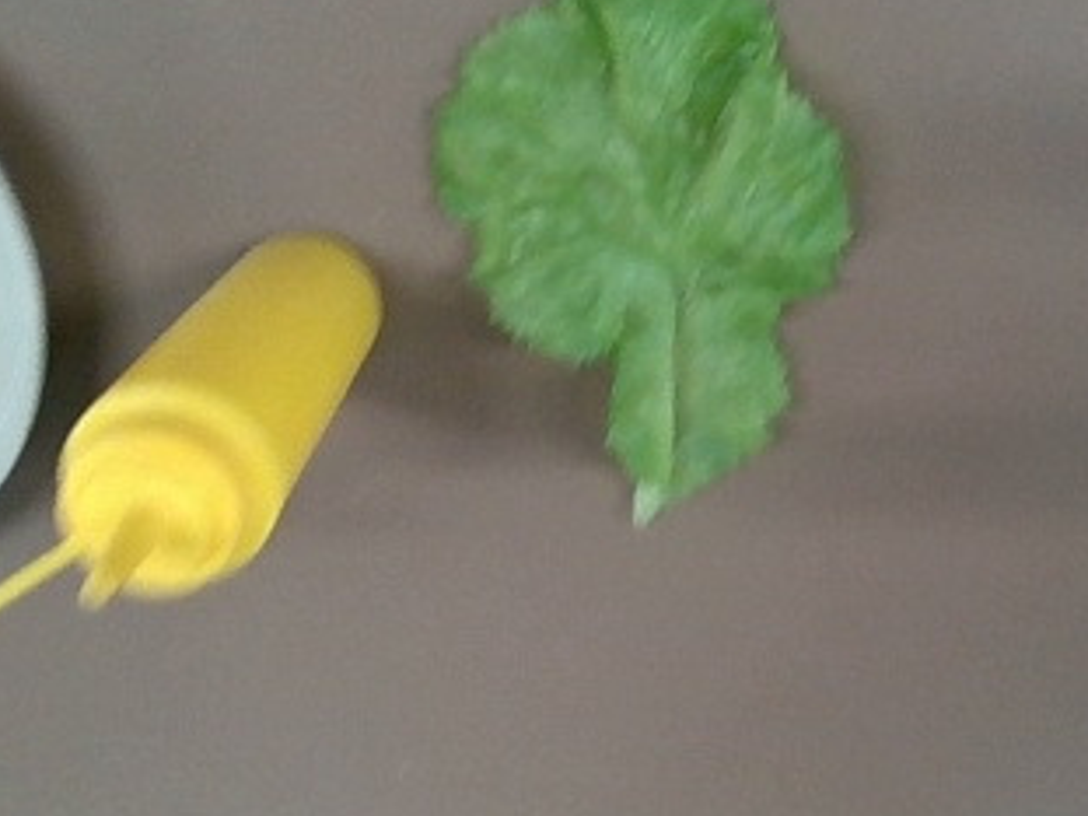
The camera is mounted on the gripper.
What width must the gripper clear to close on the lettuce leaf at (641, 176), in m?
0.111 m
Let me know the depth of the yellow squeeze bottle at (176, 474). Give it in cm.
27.9 cm
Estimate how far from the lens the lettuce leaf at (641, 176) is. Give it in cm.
39.1 cm
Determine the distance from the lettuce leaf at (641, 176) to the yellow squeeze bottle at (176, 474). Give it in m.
0.169 m
